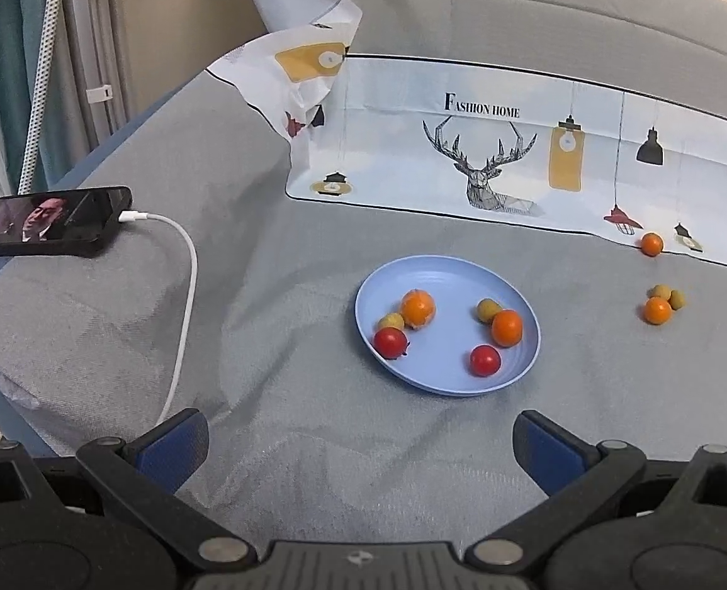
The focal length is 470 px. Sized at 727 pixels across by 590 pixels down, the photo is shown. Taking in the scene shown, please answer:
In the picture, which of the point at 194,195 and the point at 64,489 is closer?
the point at 64,489

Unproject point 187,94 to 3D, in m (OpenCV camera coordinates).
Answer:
(-0.209, -0.238, 0.491)

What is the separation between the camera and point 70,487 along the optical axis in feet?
0.260

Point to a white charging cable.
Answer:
[187, 307]

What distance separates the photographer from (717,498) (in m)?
0.070

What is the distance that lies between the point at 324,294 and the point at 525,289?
0.247 m

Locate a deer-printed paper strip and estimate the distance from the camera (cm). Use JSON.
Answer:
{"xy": [566, 163], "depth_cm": 72.5}

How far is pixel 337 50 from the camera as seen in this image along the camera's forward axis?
650 mm

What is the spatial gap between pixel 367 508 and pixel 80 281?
271mm

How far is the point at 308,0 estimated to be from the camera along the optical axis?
623mm

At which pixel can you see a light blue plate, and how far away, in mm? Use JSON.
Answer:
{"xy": [442, 380], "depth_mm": 441}

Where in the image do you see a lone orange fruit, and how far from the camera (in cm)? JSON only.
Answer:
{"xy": [652, 244], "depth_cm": 61.7}

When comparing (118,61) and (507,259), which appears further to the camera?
(118,61)

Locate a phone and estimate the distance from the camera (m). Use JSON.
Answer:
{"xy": [46, 220], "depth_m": 0.306}

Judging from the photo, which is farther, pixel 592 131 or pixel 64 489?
pixel 592 131

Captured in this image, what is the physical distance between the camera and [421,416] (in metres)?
0.409

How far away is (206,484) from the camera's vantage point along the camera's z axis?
32.8 cm

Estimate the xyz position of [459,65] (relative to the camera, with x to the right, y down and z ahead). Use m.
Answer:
(0.155, -0.372, 0.682)

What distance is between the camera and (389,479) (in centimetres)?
35.7

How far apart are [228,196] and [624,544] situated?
0.456m

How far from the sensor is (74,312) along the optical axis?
26.8cm

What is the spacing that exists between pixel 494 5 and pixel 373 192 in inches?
14.64
